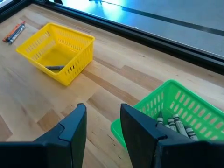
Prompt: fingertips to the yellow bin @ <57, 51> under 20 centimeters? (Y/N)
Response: N

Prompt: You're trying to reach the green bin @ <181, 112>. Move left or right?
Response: right

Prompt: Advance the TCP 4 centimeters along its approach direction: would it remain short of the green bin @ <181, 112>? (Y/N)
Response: Y

